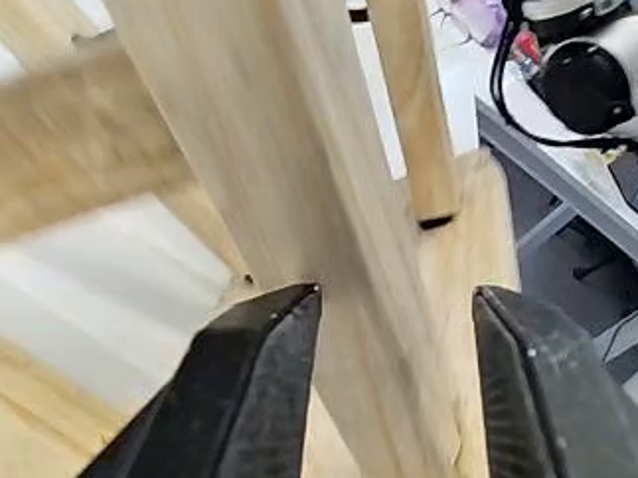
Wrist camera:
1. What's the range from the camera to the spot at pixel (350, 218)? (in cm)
9.7 centimeters
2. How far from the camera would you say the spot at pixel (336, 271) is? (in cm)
10.3 centimeters
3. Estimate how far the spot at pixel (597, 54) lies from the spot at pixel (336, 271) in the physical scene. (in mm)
337 millimeters
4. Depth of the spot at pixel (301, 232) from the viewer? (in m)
0.100 meters
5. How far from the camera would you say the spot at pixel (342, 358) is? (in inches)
4.6 inches
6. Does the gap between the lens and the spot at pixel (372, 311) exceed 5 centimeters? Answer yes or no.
yes
